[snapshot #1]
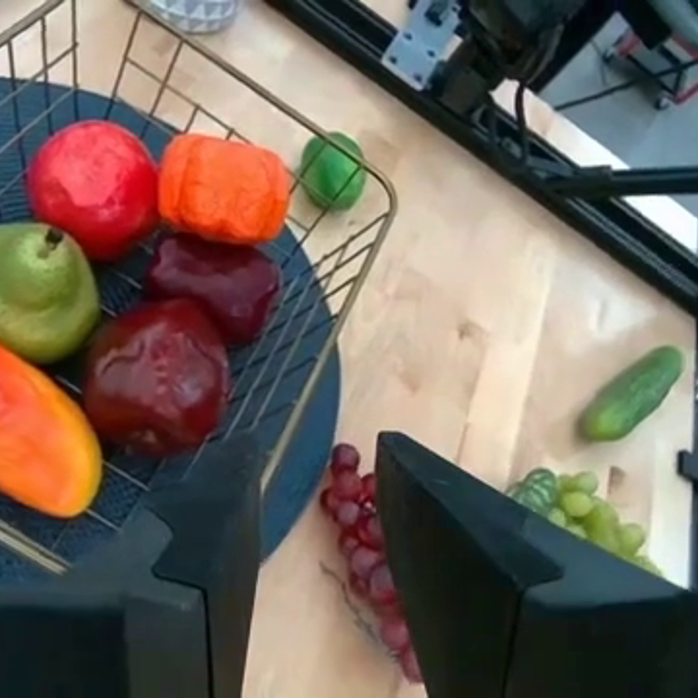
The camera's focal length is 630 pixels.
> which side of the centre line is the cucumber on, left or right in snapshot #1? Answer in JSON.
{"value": "right"}
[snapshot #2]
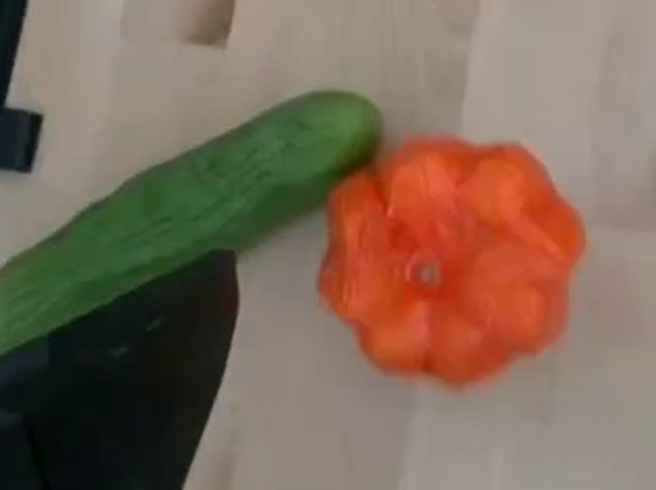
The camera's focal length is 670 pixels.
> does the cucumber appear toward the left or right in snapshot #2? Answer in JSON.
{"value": "left"}
